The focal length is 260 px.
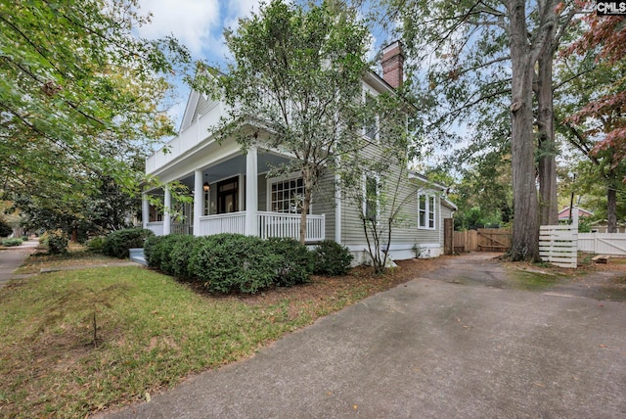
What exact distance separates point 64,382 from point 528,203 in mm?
11424

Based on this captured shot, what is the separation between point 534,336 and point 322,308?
293 centimetres

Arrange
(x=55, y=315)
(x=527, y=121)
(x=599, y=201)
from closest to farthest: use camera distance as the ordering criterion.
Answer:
(x=55, y=315) < (x=527, y=121) < (x=599, y=201)

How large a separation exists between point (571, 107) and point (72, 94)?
18.8 m

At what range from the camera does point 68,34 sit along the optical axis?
406cm

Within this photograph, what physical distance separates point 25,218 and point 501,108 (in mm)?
22932

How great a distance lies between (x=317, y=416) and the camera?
6.61 ft

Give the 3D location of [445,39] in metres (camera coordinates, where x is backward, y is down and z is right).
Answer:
(-9.52, -6.19, 4.83)

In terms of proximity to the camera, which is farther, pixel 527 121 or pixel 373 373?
pixel 527 121

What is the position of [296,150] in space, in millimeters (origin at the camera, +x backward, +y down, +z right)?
(-6426, -1456, -397)

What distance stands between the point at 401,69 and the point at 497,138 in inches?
204

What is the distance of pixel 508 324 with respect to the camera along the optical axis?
3779 millimetres

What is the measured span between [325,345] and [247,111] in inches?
205

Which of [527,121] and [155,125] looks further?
[527,121]

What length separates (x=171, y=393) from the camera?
2.29 metres

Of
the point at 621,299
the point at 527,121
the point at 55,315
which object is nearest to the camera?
the point at 55,315

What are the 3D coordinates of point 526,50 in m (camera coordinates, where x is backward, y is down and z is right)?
(-8.77, -5.34, 7.18)

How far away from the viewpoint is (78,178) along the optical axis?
4.32 metres

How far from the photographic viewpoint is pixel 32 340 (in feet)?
10.8

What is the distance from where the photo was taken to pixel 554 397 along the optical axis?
7.18ft

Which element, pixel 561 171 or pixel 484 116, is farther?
pixel 561 171

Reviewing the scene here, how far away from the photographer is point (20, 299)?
5.00 m

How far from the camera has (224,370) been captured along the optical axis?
265cm
